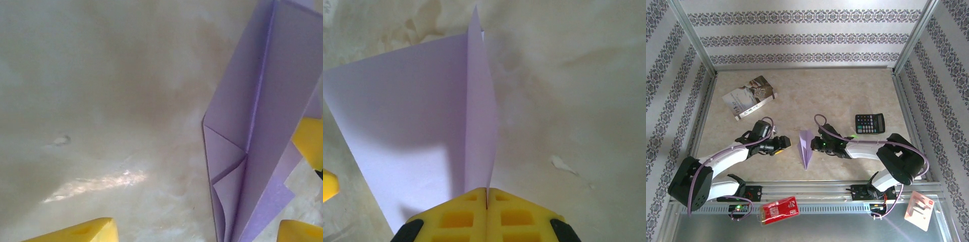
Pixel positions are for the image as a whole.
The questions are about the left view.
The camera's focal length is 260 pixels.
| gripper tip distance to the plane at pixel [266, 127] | 9.9 cm. |
